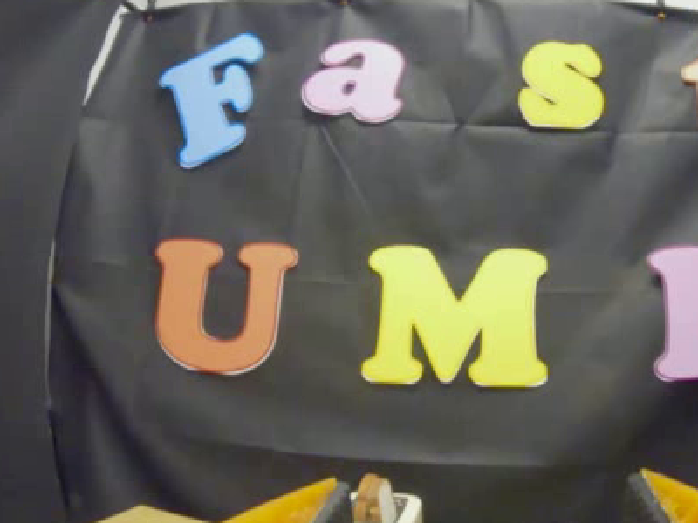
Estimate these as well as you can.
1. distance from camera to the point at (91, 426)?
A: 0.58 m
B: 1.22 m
B
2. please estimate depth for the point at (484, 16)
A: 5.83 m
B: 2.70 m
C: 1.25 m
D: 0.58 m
C
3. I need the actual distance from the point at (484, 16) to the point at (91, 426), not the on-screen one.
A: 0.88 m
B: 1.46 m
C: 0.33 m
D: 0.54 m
B
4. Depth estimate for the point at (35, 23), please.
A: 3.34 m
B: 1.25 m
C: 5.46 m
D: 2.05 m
B
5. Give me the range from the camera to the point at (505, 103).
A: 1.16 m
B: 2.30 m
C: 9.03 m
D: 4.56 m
A
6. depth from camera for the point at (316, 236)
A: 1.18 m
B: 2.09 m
A
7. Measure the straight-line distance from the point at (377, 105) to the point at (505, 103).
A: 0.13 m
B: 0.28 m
B
